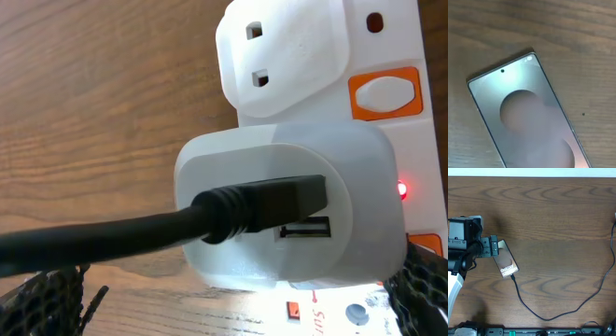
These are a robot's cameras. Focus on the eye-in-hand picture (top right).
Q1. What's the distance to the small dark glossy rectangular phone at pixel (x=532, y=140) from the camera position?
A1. around 10.8 in

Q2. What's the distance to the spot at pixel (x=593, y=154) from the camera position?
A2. around 11.6 in

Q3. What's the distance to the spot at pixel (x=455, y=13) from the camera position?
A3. around 11.2 in

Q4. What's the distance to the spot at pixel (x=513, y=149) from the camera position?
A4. around 10.6 in

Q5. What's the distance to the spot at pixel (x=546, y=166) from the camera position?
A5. around 10.8 in

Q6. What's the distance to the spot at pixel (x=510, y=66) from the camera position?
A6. around 10.9 in

